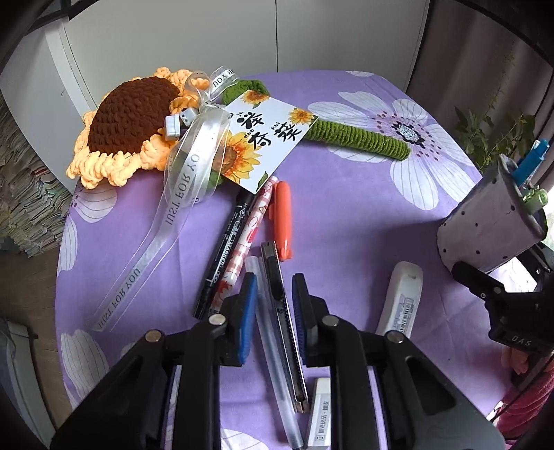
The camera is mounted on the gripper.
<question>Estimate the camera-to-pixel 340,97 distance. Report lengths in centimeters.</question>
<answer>27.2 centimeters.</answer>
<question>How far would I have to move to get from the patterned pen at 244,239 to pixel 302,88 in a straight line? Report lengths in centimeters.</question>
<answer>26.7 centimeters.</answer>
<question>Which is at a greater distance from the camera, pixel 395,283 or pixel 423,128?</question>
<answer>Pixel 423,128.</answer>
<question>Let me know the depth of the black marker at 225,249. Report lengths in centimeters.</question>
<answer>15.1 centimeters.</answer>
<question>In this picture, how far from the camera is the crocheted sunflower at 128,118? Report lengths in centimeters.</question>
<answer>15.8 centimeters.</answer>
